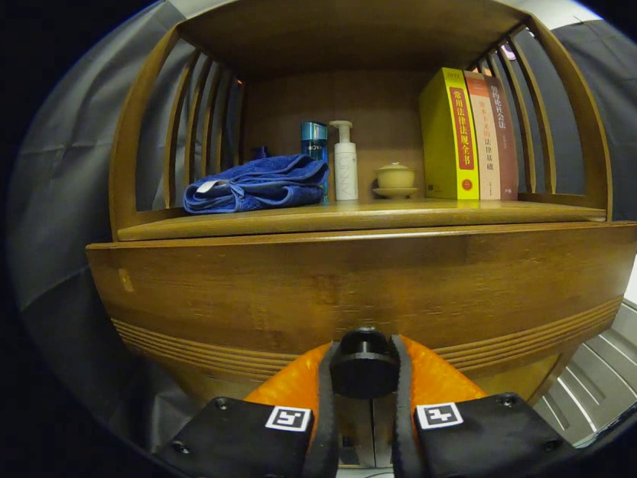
What's the distance to the blue bottle at column 314, row 140 from the camera position (millimetres)? No need to be exact. Number only.
467
What's the distance to the round black knob at column 364, row 367 from the camera position (millimetres)? No need to be exact. Number only.
109
What's the distance to the white pump bottle at column 345, row 163 from the camera position (millimetres)? No need to be exact. Number only.
488
What's the distance to the small lidded cup at column 395, row 180 from the camera position (millimetres)? No need to be exact. Number only.
447
What's the distance to pixel column 403, row 76 from the camera position (millimetres)? No need to be exact. Number only.
469
What's the distance to the folded blue towel at column 257, row 183 from the camera position (millimetres)? No need to be exact. Number only.
295
What is the distance between the camera and pixel column 411, row 94 (millimetres)? No need to be exact. Number only.
475
